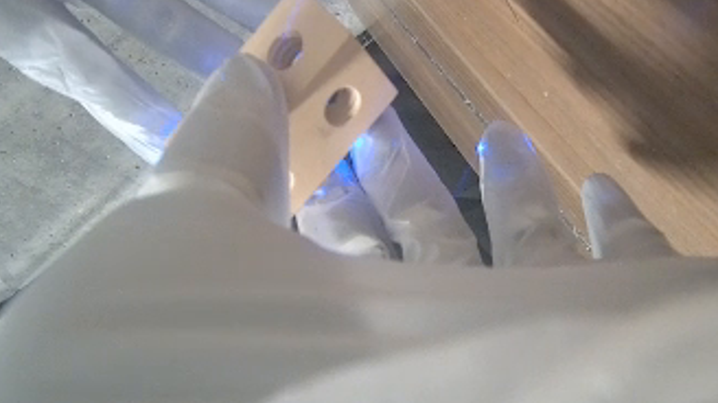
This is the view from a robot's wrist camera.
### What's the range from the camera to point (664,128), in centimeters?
15.1 cm

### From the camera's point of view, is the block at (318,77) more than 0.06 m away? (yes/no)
yes

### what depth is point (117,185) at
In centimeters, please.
97.8 cm

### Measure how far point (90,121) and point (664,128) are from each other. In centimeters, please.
90.6 cm

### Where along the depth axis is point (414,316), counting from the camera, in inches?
2.3 in

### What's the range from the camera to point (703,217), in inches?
6.2 in

